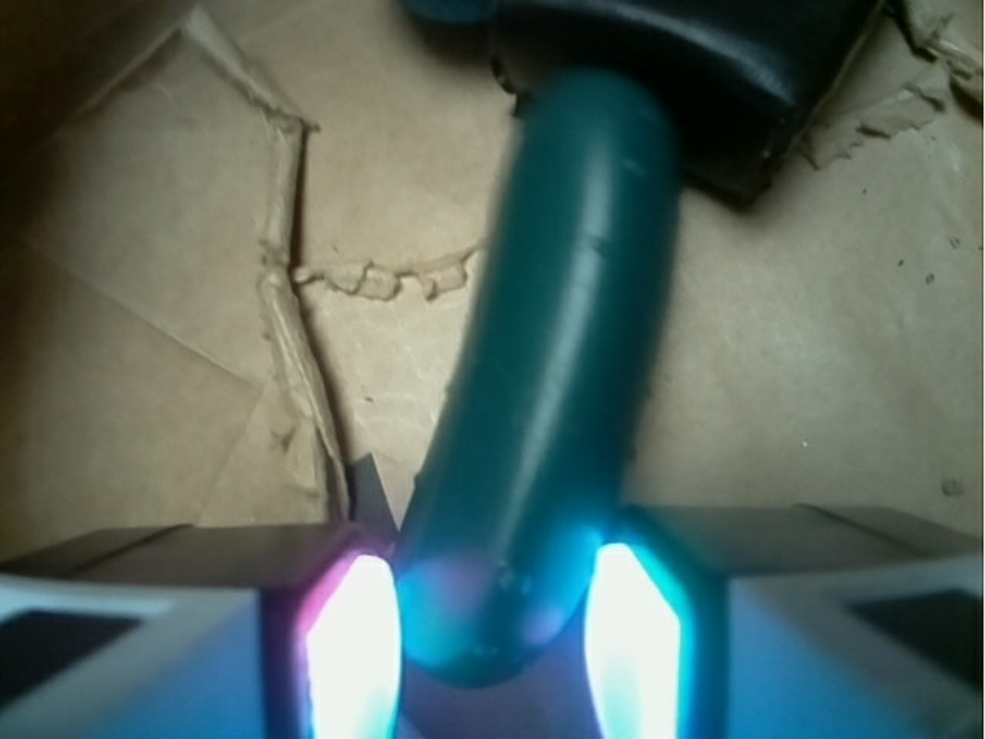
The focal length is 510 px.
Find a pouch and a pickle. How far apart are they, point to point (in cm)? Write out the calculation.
Pouch: pixel (724, 76), depth ≈ 5.3 cm
Pickle: pixel (560, 354), depth ≈ 5.9 cm
Gap in the image plane ≈ 3.5 cm
Depth gap = 5.9 - 5.3 = 0.6 cm
Distance = √(gap in the image plane² + depth gap²) = √(3.5² + 0.6²) = 3.6 cm
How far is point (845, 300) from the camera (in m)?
0.07
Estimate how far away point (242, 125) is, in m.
0.09
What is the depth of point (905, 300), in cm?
6.3
